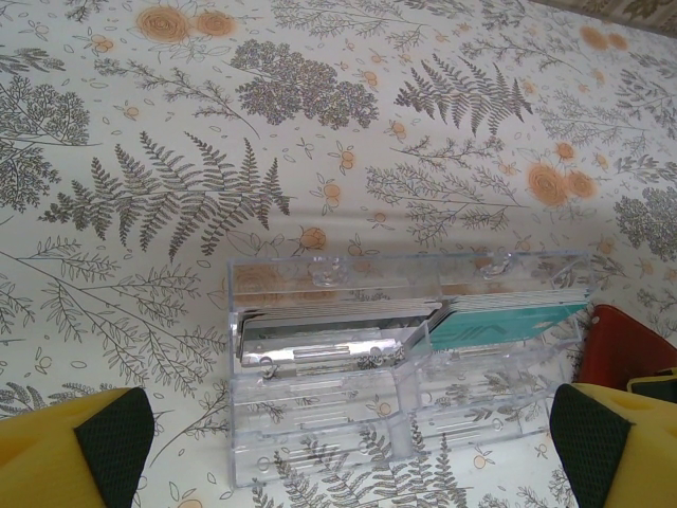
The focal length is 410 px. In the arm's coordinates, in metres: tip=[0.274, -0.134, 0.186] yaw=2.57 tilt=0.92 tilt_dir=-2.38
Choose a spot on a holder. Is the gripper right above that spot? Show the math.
Holder: pixel (624, 344)
Spot straight below the gripper: (264, 430)
Offset right in the image: about 0.280 m
Offset up in the image: about 0.061 m
Image right, in the arm's axes = (cos(yaw), sin(yaw)) = (cos(2.57), sin(2.57)) = (-0.841, 0.541)
Image up, in the arm's axes = (-sin(yaw), cos(yaw)) = (-0.541, -0.841)
Move = offset right * image right + offset up * image up = 0.280 * (-0.841, 0.541) + 0.061 * (-0.541, -0.841) = (-0.268, 0.100) m
Target = tip + move = (0.274, -0.134) + (-0.268, 0.100) = (0.006, -0.034) m
Length of the move = sqrt((-0.268)^2 + 0.100^2) = 0.286 m
Lined up (within 0.02 m)? 0.286 >= 0.02, so no
